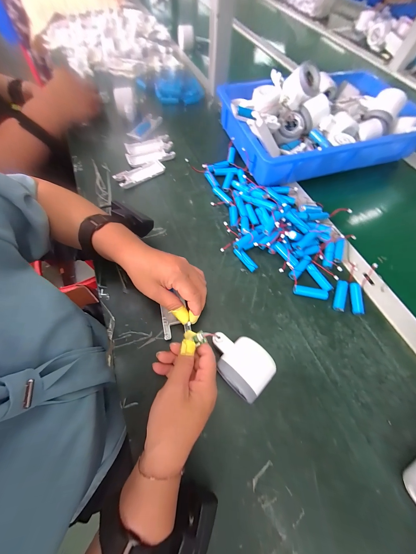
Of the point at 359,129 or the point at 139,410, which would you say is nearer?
the point at 139,410

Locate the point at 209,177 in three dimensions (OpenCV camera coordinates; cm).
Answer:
(0.2, -21.8, 43.3)

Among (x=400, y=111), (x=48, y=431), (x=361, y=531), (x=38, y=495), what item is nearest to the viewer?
(x=38, y=495)

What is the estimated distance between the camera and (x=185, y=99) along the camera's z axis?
57.1cm

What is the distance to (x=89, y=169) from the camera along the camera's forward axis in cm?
47.1

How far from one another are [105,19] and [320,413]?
1.383 meters

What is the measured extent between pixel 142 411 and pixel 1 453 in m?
0.131

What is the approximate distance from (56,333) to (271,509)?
316 millimetres

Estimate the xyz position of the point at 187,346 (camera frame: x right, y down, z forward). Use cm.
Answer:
(-2.5, 8.5, 24.7)

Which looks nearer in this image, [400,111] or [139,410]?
[139,410]

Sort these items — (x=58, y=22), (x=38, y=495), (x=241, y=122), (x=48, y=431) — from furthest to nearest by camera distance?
(x=58, y=22) > (x=241, y=122) > (x=48, y=431) > (x=38, y=495)

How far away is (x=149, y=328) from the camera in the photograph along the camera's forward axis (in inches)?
11.95

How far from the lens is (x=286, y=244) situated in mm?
353

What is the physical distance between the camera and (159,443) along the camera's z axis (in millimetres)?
184

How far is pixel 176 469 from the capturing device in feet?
0.596

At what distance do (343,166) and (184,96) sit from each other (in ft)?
1.545

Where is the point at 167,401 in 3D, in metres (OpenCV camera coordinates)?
(-0.041, 0.124, 0.201)

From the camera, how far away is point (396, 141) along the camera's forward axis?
1.306ft

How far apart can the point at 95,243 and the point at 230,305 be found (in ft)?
0.714

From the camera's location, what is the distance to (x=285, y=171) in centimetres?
39.0

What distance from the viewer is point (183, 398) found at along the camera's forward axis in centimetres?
20.3

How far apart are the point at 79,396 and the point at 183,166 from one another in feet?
1.527

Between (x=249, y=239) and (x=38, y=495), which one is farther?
(x=249, y=239)
